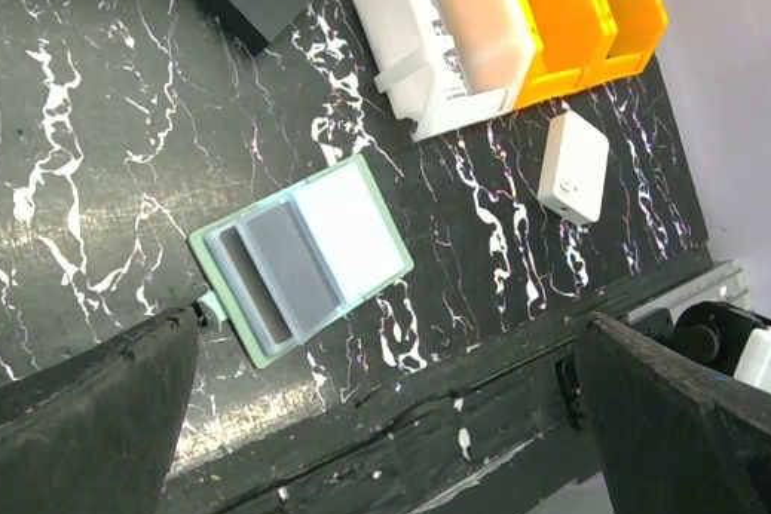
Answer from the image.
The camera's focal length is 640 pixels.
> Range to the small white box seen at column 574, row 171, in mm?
Relative to the camera, the small white box seen at column 574, row 171 sits at a depth of 648 mm.
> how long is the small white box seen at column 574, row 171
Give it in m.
Lengthwise, the small white box seen at column 574, row 171 comes in at around 0.113 m.
